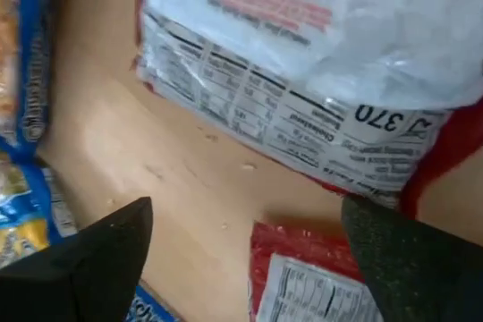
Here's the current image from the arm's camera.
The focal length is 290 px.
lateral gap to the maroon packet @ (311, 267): right: 2.9 cm
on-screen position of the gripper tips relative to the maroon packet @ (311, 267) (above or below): above
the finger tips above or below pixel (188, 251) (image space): above
